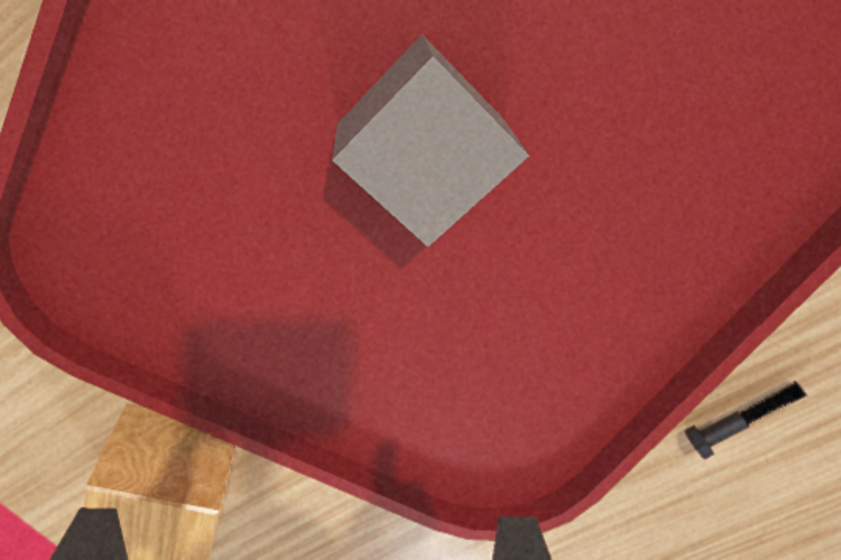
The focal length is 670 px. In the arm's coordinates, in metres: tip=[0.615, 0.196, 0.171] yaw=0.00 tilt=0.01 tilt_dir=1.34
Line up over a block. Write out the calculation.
Block: pixel (162, 484)
Spot straight below the gripper: (335, 252)
Offset right in the picture ≈ -0.064 m
Offset up in the picture ≈ -0.082 m
Picture right, in the arm's axes = (cos(yaw), sin(yaw)) = (cos(0.00), sin(0.00)) = (1.000, 0.000)
Picture up, in the arm's axes = (-sin(yaw), cos(yaw)) = (0.000, 1.000)
Move = offset right × picture right + offset up × picture up = -0.064 × (1.000, 0.000) + (-0.082) × (0.000, 1.000) = (-0.064, -0.082) m
Goal = tip + move = (0.615, 0.196) + (-0.064, -0.082) = (0.551, 0.114) m
Distance to move = √((-0.064)² + (-0.082)²) = 0.104 m
Already lined up (within 0.02 m)? 0.104 ≥ 0.02, so no
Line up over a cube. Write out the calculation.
Cube: pixel (425, 143)
Spot straight below the gripper: (335, 252)
Offset right in the picture ≈ 0.027 m
Offset up in the picture ≈ 0.053 m
Picture right, in the arm's axes = (cos(yaw), sin(yaw)) = (cos(0.00), sin(0.00)) = (1.000, 0.000)
Picture up, in the arm's axes = (-sin(yaw), cos(yaw)) = (0.000, 1.000)
Move = offset right × picture right + offset up × picture up = 0.027 × (1.000, 0.000) + 0.053 × (0.000, 1.000) = (0.027, 0.053) m
Goal = tip + move = (0.615, 0.196) + (0.027, 0.053) = (0.642, 0.249) m
Distance to move = √(0.027² + 0.053²) = 0.059 m
Already lined up (within 0.02 m)? 0.059 ≥ 0.02, so no
